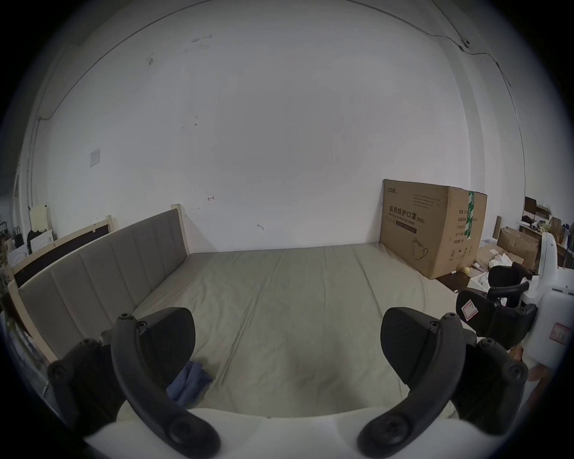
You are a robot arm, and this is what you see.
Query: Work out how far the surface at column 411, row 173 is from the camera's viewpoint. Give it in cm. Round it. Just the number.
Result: 109
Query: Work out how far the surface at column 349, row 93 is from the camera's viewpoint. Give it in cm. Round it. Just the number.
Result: 90
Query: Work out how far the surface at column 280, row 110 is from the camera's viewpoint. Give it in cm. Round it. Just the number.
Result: 93
